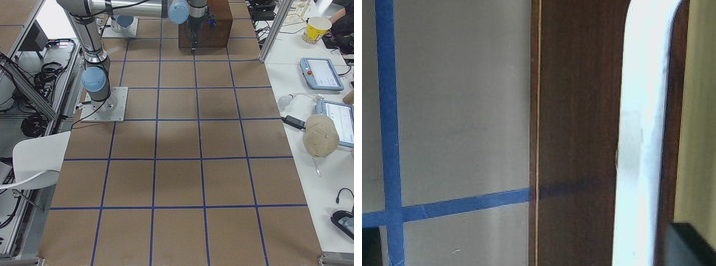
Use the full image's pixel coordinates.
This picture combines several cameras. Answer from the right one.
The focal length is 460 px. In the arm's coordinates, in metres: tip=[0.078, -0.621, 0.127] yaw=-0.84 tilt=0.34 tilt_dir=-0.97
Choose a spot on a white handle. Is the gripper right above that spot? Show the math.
White handle: pixel (642, 128)
Going straight down, the gripper lands at: (434, 131)
Error right in the image ≈ 0.027 m
Error up in the image ≈ 0.043 m
Image right, in the arm's axes = (cos(yaw), sin(yaw)) = (cos(-0.84), sin(-0.84)) = (0.667, -0.745)
Image up, in the arm's axes = (-sin(yaw), cos(yaw)) = (0.745, 0.667)
Move = error right × image right + error up × image up = 0.027 × (0.667, -0.745) + 0.043 × (0.745, 0.667) = (0.050, 0.009) m
Target = tip + move = (0.078, -0.621) + (0.050, 0.009) = (0.128, -0.612) m
Length of the move = √(0.050² + 0.009²) = 0.051 m
Lined up (within 0.02 m)? 0.051 ≥ 0.02, so no
